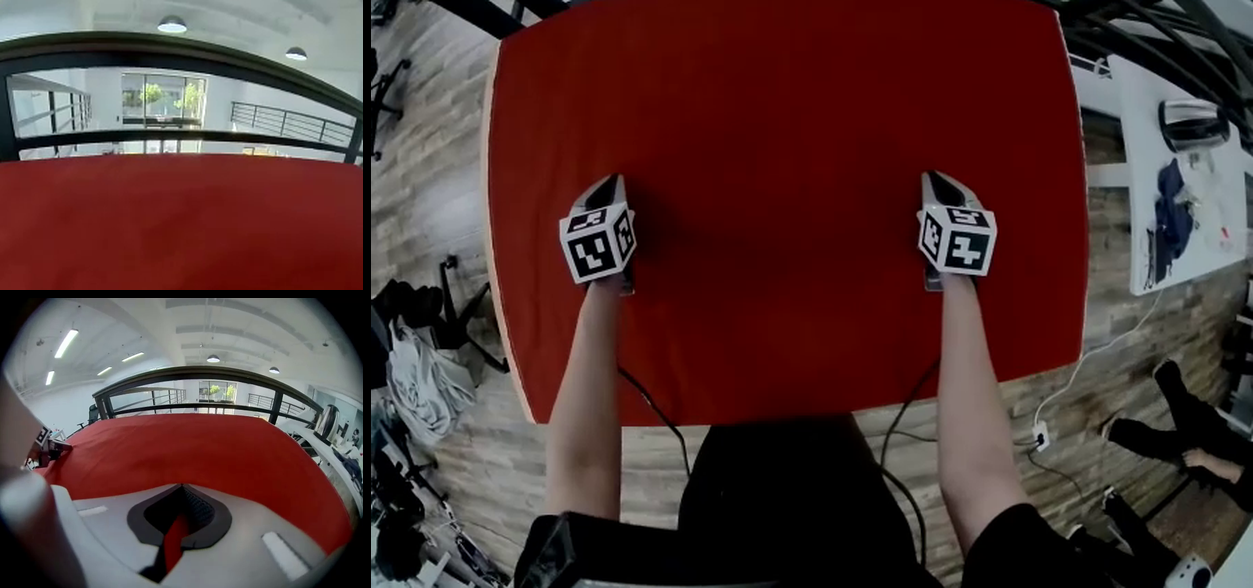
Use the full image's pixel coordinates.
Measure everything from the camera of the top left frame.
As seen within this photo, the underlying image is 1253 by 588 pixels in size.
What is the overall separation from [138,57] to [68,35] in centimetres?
16.2

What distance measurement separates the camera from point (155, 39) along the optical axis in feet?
1.589

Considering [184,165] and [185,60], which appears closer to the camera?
[184,165]

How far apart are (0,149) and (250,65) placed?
0.689 metres

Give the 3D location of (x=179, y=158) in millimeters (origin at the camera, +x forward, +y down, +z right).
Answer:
(420, 27, -2)

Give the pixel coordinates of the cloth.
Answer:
(181,239)

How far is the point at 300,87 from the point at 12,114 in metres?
0.838

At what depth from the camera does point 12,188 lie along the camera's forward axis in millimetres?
228

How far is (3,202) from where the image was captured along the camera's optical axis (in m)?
0.189

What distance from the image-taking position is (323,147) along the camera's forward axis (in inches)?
32.97

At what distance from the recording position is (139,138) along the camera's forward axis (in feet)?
1.815

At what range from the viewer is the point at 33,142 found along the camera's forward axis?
0.449 meters

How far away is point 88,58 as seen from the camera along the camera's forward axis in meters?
0.444

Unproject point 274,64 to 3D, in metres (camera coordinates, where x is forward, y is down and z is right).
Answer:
(0.617, -0.250, 0.274)

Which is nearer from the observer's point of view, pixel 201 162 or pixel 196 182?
pixel 196 182

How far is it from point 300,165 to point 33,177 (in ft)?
1.959

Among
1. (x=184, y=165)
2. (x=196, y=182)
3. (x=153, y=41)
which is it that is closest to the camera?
(x=196, y=182)

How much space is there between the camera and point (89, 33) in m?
0.431
